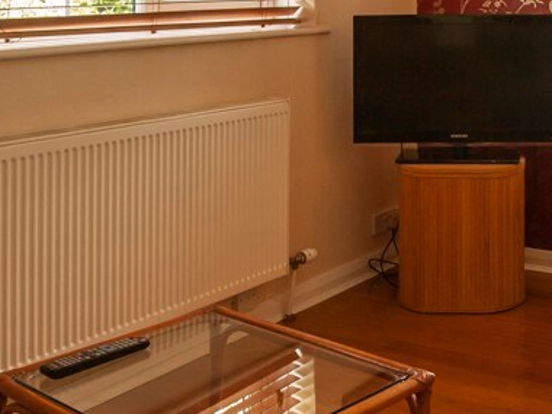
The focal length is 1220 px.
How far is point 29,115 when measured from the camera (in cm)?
317

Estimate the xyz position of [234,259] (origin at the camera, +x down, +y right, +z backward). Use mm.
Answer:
(164, -127, -3842)

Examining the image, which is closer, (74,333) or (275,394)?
(275,394)

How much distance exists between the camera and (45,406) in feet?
6.98

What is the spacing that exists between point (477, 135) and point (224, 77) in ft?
3.25

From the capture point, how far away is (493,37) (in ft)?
14.1

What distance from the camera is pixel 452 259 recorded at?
168 inches

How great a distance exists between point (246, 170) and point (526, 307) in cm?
121

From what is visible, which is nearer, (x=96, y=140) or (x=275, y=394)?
(x=275, y=394)

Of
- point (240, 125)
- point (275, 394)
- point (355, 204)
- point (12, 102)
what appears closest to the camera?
point (275, 394)

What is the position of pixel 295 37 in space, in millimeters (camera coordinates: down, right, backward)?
(-576, 70, -4196)

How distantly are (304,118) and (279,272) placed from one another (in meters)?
0.58

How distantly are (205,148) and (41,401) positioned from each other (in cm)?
161

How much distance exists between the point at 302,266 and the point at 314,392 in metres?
2.11

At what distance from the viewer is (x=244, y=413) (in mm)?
2182

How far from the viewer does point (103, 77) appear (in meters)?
3.39

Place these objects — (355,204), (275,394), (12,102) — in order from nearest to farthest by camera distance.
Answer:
1. (275,394)
2. (12,102)
3. (355,204)

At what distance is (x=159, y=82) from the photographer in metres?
3.59

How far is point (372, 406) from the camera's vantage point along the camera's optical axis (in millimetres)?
2155

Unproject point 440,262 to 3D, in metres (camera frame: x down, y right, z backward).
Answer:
(0.19, 0.58, -4.26)

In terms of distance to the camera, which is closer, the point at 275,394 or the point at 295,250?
the point at 275,394

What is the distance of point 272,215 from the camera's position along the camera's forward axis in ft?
13.1

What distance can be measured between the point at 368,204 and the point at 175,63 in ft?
4.35
